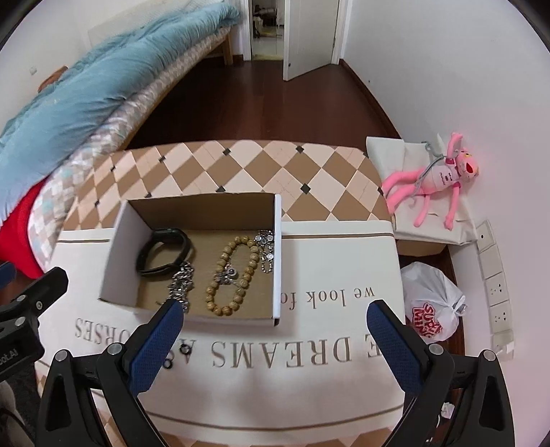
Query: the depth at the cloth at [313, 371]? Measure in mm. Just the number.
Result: 191
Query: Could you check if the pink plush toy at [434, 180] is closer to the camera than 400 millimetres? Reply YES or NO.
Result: NO
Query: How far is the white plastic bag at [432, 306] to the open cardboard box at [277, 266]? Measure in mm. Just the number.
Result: 566
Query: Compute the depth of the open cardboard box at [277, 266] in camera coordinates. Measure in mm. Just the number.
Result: 178
